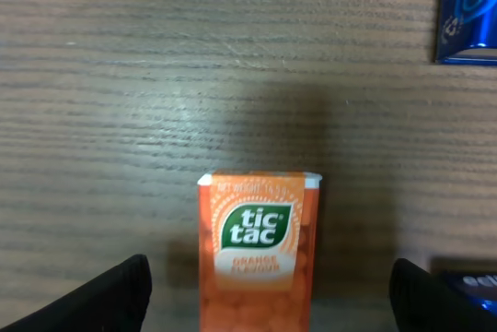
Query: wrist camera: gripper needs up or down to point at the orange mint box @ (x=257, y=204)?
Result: up
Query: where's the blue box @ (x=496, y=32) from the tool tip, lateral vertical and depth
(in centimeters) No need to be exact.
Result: right 7 cm, up 7 cm and forward 3 cm
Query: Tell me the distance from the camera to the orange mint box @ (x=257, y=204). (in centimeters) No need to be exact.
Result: 9 cm
